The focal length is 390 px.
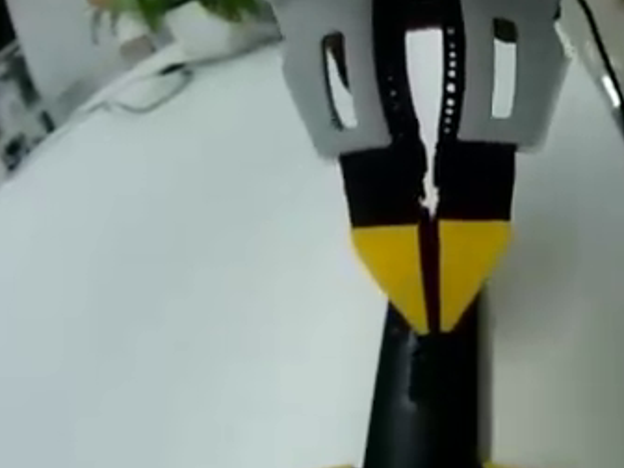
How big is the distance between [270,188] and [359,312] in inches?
5.10

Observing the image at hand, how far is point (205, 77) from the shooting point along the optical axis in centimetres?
59.7

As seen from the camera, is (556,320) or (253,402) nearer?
(556,320)

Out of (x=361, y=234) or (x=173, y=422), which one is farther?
(x=173, y=422)

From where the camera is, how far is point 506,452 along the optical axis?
0.354ft

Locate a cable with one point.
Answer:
(149, 106)

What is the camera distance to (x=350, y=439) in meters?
0.132

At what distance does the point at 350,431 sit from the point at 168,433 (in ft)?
0.290

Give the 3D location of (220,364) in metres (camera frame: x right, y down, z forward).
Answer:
(-0.046, 0.060, 0.177)

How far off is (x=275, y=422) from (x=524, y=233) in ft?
0.484

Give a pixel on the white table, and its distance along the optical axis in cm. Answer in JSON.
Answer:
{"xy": [143, 350], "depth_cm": 20.1}

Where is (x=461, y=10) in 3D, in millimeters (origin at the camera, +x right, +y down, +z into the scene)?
(35, -60, 86)

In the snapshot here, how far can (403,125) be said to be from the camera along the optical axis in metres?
0.106

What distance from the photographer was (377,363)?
0.144 metres

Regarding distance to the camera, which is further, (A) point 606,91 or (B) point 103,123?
(B) point 103,123

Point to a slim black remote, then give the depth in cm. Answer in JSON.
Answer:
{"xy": [422, 433], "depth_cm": 11.5}

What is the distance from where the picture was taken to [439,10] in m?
0.102

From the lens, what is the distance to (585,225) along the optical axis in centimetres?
16.5

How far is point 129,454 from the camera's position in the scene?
15.6cm
